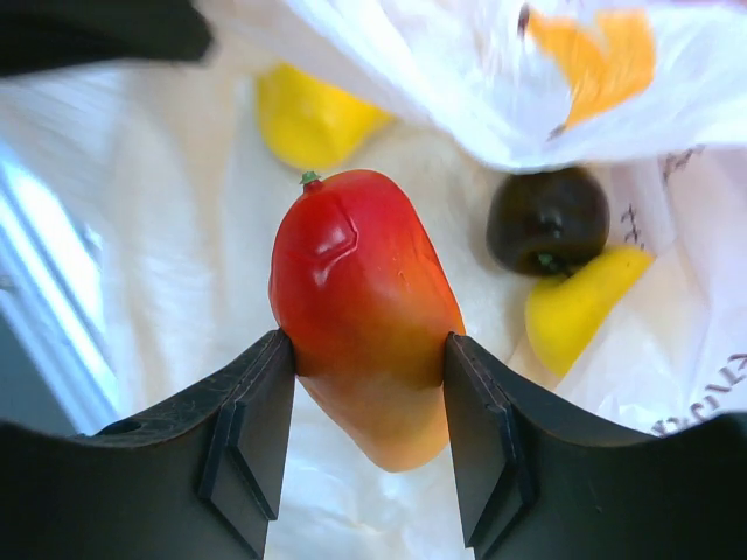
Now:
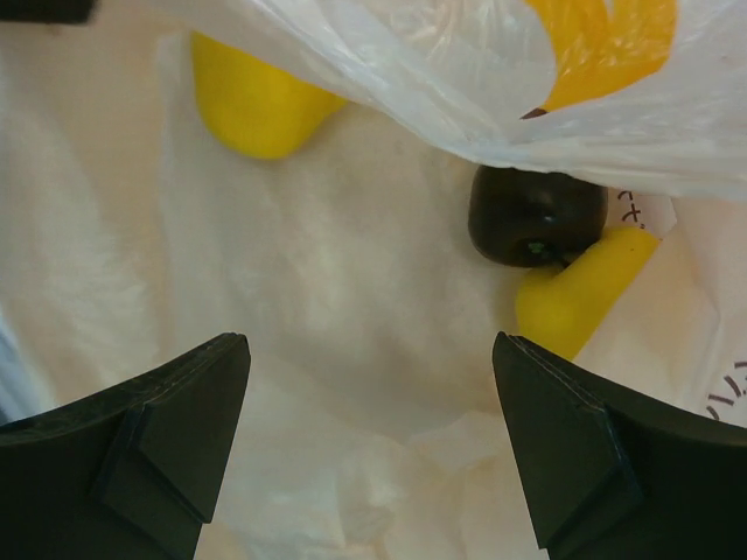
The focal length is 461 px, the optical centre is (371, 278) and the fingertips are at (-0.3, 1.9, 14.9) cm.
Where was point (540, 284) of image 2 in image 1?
[546, 291]
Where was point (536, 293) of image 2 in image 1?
[542, 299]
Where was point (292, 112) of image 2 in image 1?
[343, 131]
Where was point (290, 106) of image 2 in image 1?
[342, 126]
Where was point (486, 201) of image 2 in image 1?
[503, 218]
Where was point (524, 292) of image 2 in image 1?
[532, 298]
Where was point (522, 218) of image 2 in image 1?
[534, 233]
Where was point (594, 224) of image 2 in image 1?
[596, 241]
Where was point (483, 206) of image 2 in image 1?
[501, 222]
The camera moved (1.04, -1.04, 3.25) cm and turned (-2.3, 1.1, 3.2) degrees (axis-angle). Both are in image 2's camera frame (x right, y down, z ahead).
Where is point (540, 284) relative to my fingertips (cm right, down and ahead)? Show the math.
Match in image 1: (546, 291)
Lens distortion: small
Without the rotation = (546, 291) rotated by (2.3, -1.1, -3.2) degrees = (536, 263)
Shift in y = 263 - 284 = -21 px
Pixels from centre = 263 - 278 = -15 px
Depth = (focal length × move down - pixels from centre × move ahead) / shift = (461 × (-1.04) - (-15) × 3.25) / (-21) = (-479.44 - (-48.75)) / (-21) = -430.69 / (-21) = 20.5 cm
Right of the camera = (x - centre x) × depth / focal length = (540 - 371) × 20.5 / 461 = 7.5 cm
Down from the camera = (y - centre y) × depth / focal length = (284 - 278) × 20.5 / 461 = 0.3 cm
Offset = (right, down, depth) - fingertips = (7.5, 0.3, 20.5) - (-0.3, 1.9, 14.9) = (7.8, -1.6, 5.6) cm
Would closing now pinch that exact spot? no
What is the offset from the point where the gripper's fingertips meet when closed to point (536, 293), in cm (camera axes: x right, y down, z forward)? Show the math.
Match in image 1: (542, 299)
Lens distortion: small
Without the rotation = (542, 299) rotated by (2.3, -1.1, -3.2) degrees = (532, 271)
Shift in y = 271 - 293 = -22 px
Pixels from centre = 271 - 278 = -7 px
Depth = (focal length × move down - pixels from centre × move ahead) / shift = (461 × (-1.04) - (-7) × 3.25) / (-22) = (-479.44 - (-22.75)) / (-22) = -456.69 / (-22) = 20.8 cm
Right of the camera = (x - centre x) × depth / focal length = (536 - 371) × 20.8 / 461 = 7.4 cm
Down from the camera = (y - centre y) × depth / focal length = (293 - 278) × 20.8 / 461 = 0.7 cm
Offset = (right, down, depth) - fingertips = (7.4, 0.7, 20.8) - (-0.3, 1.9, 14.9) = (7.7, -1.2, 5.9) cm
Would closing now pinch that exact spot? no
